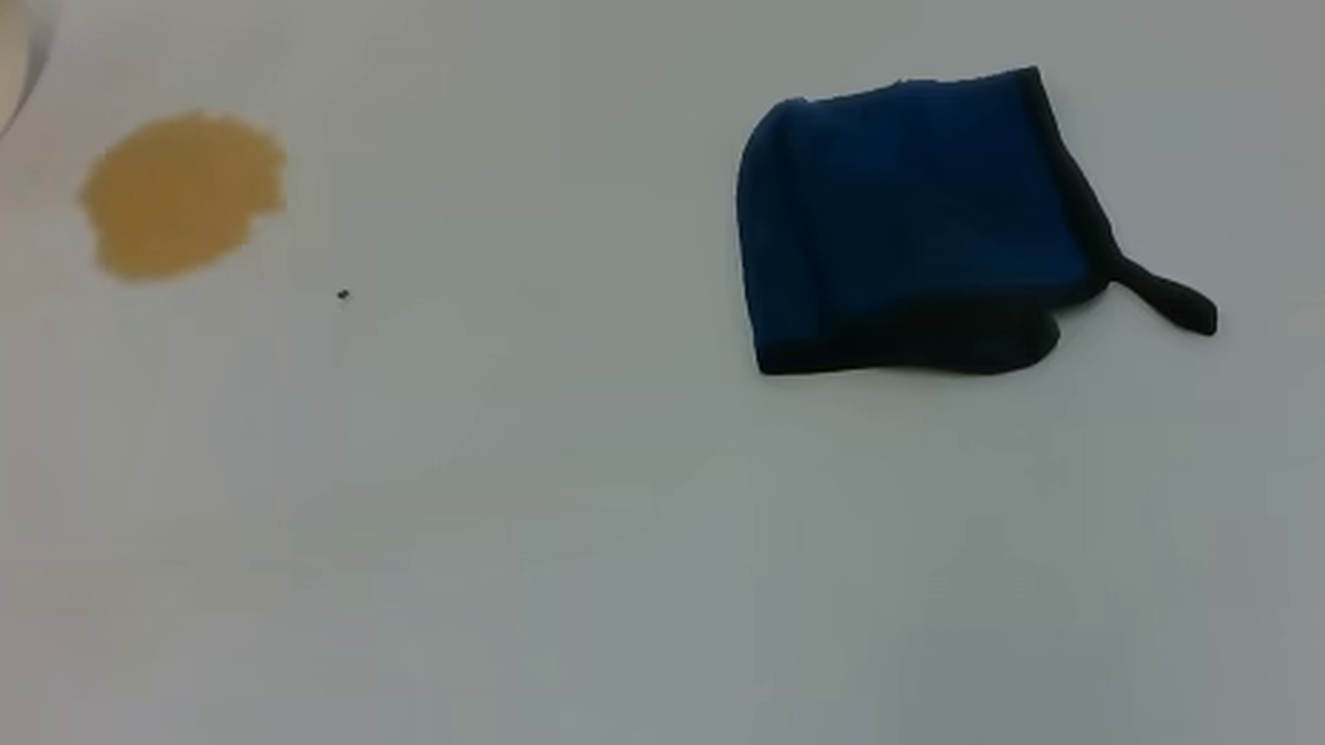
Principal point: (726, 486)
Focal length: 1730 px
Express the location of the tea stain relative to the camera as a 3D vector in cm, with the axes being x right, y down, z forward. -> (-19.3, -10.3, 62.2)
Taking the camera as the origin, where is the blue rag? Express it as x, y, z in cm along x right, y down, z forward. -> (7.0, -9.0, 59.6)
